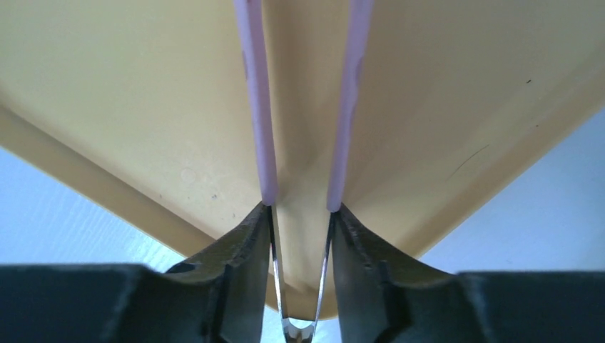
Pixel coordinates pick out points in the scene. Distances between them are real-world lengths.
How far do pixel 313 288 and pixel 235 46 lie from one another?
5.26 inches

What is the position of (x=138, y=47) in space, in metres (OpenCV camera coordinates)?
(-0.070, -0.052, 0.129)

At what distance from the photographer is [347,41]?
119 mm

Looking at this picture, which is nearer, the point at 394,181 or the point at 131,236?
the point at 394,181

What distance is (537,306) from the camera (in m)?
0.032

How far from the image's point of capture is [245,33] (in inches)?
4.54

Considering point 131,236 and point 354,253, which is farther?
point 131,236

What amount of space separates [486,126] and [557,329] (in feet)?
0.390

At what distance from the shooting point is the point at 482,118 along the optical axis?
0.427 ft

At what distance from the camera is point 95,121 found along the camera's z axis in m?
0.145

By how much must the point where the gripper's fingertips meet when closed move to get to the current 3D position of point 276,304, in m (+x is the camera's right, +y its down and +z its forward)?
(-0.015, 0.060, 0.028)

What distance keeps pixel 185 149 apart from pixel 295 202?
0.193ft

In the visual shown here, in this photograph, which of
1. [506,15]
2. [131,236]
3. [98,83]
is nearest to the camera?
[506,15]

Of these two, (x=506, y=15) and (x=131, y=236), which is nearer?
(x=506, y=15)

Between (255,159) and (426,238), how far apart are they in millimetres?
95

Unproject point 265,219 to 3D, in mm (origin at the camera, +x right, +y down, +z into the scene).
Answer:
(-15, 18, 117)

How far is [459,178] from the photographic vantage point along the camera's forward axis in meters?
0.142

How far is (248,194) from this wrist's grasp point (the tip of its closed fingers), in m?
0.028

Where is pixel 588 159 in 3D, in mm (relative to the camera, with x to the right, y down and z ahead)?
(125, -5, 135)

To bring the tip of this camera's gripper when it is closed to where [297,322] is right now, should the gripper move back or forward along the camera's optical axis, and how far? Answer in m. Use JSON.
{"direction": "forward", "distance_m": 0.025}

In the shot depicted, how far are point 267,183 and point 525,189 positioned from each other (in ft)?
0.394

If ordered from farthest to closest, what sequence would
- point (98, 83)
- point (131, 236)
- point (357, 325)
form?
point (131, 236) > point (98, 83) > point (357, 325)

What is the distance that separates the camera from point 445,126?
0.133 m

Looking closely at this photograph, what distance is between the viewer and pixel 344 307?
0.089 m

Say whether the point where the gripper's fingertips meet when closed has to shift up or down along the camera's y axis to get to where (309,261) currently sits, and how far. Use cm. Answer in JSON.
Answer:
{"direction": "down", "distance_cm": 3.3}

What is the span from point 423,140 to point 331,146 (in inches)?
1.61

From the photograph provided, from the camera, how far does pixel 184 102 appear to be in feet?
0.451
